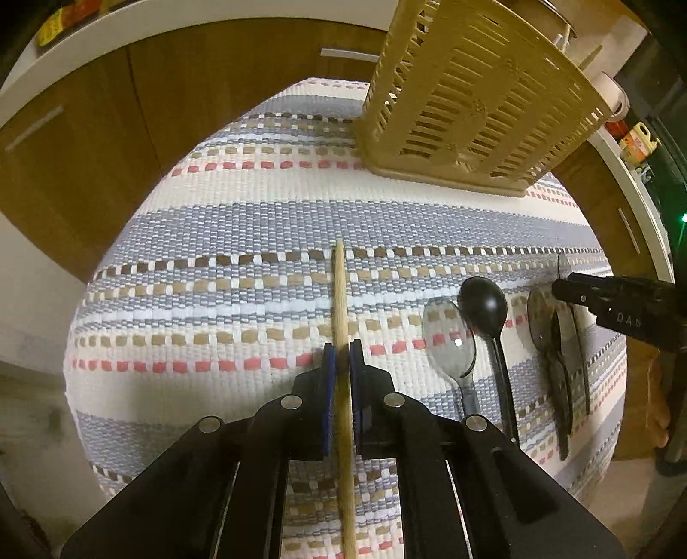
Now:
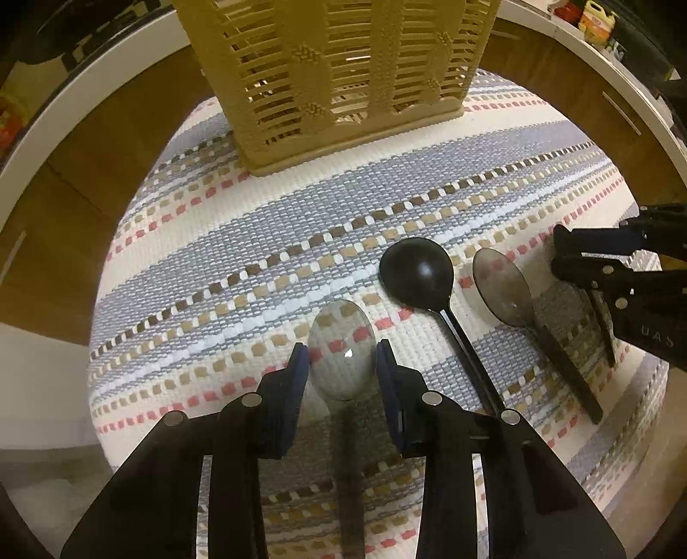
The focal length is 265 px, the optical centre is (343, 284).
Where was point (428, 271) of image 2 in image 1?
[493, 306]
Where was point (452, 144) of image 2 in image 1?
[514, 217]
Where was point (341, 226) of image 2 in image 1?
[437, 248]
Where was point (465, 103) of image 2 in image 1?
[528, 188]
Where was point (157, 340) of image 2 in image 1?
[222, 284]
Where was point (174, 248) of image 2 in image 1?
[271, 198]
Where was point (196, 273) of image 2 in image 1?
[295, 232]
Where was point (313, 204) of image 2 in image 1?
[418, 220]
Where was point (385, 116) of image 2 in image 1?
[483, 175]
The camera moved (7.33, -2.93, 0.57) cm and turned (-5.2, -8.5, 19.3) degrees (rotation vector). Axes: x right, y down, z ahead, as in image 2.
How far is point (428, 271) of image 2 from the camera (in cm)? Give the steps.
In image 1: (493, 306)
Lens distortion: too large to triangulate
Depth ≈ 13.1 cm
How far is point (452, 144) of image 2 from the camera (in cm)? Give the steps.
In image 1: (514, 217)
Lens distortion: too large to triangulate
Depth ≈ 16.5 cm
